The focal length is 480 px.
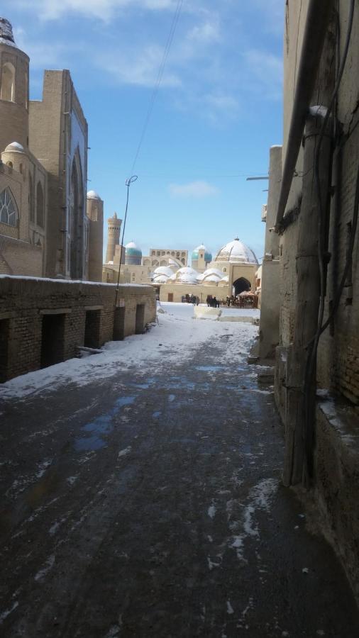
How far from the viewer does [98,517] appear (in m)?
3.48

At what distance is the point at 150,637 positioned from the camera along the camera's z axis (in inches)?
90.0

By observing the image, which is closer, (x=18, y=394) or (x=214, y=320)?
(x=18, y=394)

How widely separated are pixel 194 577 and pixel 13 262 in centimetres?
1829

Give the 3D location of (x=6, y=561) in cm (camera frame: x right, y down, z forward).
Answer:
(-105, 146, 288)

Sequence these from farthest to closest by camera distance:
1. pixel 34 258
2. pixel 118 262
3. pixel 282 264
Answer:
pixel 118 262, pixel 34 258, pixel 282 264

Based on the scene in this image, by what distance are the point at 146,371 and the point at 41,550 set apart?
7.17 metres

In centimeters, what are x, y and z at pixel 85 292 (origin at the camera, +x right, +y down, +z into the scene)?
(-230, -65, 1166)

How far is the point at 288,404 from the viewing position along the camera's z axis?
13.0 ft

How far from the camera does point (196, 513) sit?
11.9 feet

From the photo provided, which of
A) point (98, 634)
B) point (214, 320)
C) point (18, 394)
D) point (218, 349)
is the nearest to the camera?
point (98, 634)

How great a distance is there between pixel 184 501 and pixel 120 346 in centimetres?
1003

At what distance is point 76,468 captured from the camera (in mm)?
4461

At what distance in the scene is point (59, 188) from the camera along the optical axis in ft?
94.6

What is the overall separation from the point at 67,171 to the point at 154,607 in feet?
97.7

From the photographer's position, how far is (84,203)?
34.7 meters

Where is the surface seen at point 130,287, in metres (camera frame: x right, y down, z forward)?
(-1.68, -1.08, 16.31)

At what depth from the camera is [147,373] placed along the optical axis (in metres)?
9.91

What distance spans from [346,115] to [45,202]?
26.1 metres

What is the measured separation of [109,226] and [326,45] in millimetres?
66953

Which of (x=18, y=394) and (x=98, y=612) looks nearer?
(x=98, y=612)

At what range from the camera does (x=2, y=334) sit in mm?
7781
